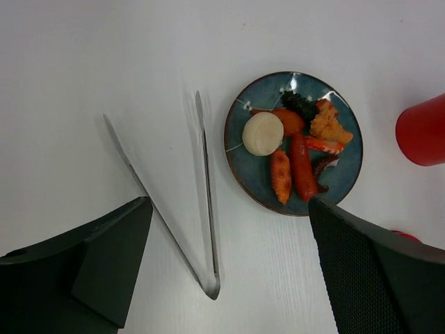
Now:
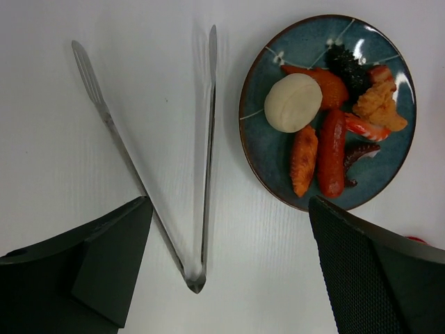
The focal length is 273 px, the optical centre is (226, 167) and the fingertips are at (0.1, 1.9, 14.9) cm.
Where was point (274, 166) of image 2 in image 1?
[260, 184]
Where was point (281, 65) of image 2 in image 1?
[250, 110]
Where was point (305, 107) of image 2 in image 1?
[272, 134]
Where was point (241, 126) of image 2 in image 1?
[228, 156]
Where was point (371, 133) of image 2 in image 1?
[329, 147]
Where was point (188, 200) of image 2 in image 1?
[196, 221]
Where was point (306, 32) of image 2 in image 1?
[263, 86]
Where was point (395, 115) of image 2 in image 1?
[342, 131]
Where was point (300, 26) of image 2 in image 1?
[257, 83]
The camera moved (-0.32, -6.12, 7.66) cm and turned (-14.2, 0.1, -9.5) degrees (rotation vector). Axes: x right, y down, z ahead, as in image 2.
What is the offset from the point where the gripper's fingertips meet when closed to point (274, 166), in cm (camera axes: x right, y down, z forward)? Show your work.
In image 1: (260, 184)
Lens distortion: small
With the camera's turn undone = (260, 184) rotated by (14.2, -0.1, 9.5) degrees = (262, 122)
Parallax in y = 122 - 166 = -44 px
Pixels from centre = 122 - 167 = -45 px
Depth = (focal length * move down - pixels from centre * move ahead) / parallax = (273 * (-6.12) - (-45) * 7.66) / (-44) = (-1670.76 - (-344.7)) / (-44) = -1326.06 / (-44) = 30.1 cm
Right of the camera = (x - centre x) * depth / focal length = (274 - 226) * 30.1 / 273 = 5.3 cm
Down from the camera = (y - centre y) * depth / focal length = (166 - 167) * 30.1 / 273 = -0.1 cm
From the fingertips = (right, down, depth) - fingertips = (5.3, -0.1, 30.1) - (0.1, 1.9, 14.9) = (5.2, -2.0, 15.2) cm
Would the fingertips close on that exact spot? no
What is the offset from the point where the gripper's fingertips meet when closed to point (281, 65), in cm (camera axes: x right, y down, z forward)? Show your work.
In image 1: (250, 110)
Lens distortion: small
With the camera's turn undone = (250, 110) rotated by (14.2, -0.1, 9.5) degrees = (267, 40)
Parallax in y = 40 - 65 = -25 px
Pixels from centre = 40 - 167 = -127 px
Depth = (focal length * move down - pixels from centre * move ahead) / parallax = (273 * (-6.12) - (-127) * 7.66) / (-25) = (-1670.76 - (-972.82)) / (-25) = -697.94 / (-25) = 27.9 cm
Right of the camera ~ 5.8 cm
Down from the camera ~ -10.5 cm
From the fingertips = (right, down, depth) - fingertips = (5.8, -10.5, 27.9) - (0.1, 1.9, 14.9) = (5.7, -12.4, 13.0) cm
Would the fingertips close on that exact spot? no
